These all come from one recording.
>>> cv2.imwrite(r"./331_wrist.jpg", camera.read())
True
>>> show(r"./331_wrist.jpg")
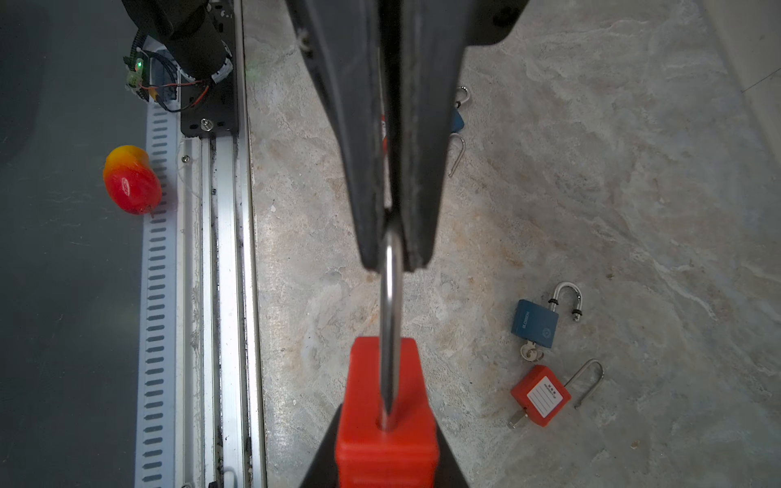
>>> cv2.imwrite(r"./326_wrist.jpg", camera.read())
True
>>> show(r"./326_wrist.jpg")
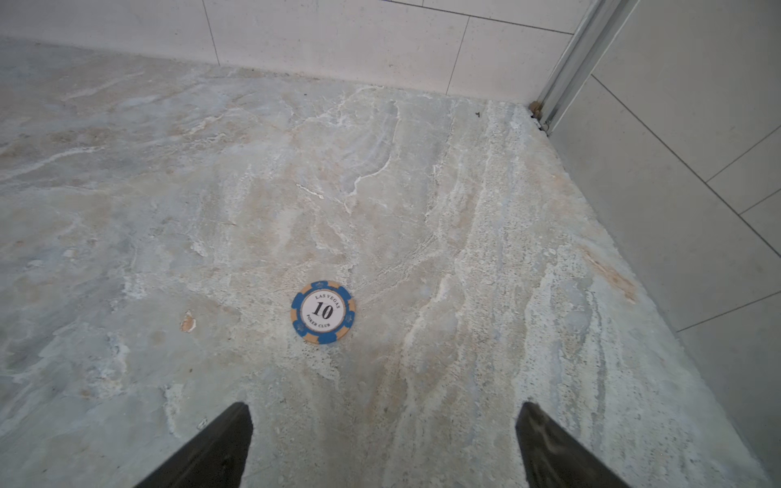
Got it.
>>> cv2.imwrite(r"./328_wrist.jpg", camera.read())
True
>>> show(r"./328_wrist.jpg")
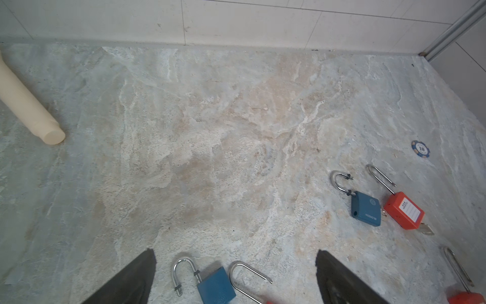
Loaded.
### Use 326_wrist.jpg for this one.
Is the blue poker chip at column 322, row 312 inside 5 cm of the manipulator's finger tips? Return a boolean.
false

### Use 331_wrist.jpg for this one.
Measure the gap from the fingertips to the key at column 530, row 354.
Estimated at 29.2 cm.

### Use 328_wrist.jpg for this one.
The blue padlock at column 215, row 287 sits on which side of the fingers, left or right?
The blue padlock at column 215, row 287? left.

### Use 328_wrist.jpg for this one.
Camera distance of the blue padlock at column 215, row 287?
Estimated at 20.6 cm.

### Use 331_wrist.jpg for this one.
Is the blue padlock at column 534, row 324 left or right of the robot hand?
Right, no doubt.

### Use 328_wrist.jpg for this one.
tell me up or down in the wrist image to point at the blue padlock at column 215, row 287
Go down.

